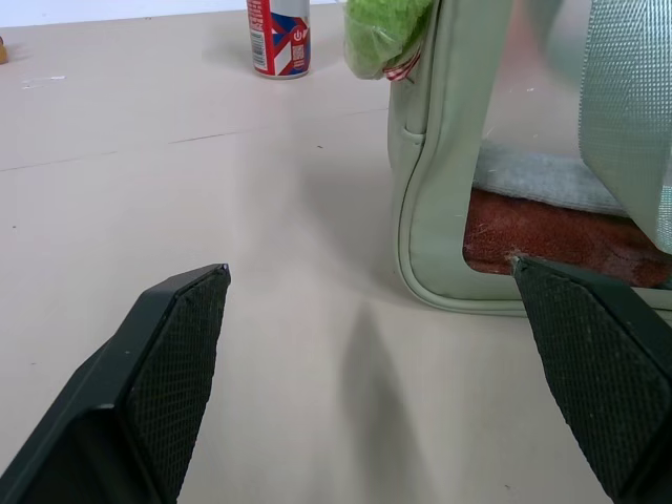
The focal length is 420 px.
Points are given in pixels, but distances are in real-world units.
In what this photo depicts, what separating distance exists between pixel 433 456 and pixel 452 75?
121mm

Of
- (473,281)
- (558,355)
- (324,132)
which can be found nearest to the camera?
(558,355)

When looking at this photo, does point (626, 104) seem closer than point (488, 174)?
Yes

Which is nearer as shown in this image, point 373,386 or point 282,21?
point 373,386

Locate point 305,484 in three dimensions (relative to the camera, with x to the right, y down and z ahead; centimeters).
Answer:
(-1.0, 7.1, 12.5)

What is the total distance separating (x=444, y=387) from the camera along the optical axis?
6.01 inches

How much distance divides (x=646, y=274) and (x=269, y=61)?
0.334 meters

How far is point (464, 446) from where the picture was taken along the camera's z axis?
135 mm

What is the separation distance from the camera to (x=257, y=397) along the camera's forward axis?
148 mm

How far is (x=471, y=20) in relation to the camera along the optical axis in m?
0.116

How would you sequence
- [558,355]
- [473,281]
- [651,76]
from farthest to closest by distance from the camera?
[473,281] > [651,76] > [558,355]

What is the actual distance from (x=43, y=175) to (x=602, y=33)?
1.000ft

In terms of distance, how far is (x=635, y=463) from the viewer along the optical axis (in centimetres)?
6.1

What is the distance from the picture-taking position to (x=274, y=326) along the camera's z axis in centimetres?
17.4

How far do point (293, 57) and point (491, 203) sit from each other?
271 millimetres

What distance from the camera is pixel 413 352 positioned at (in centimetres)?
16.5

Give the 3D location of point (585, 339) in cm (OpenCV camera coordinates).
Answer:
(4.4, 1.6, 7.3)

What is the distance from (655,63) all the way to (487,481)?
5.22 inches

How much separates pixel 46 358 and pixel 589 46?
0.221m

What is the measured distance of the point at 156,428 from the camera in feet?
0.207

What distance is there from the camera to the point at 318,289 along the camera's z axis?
0.192m

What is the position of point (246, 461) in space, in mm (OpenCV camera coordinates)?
(-29, 66, 129)

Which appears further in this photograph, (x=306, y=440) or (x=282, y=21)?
(x=282, y=21)
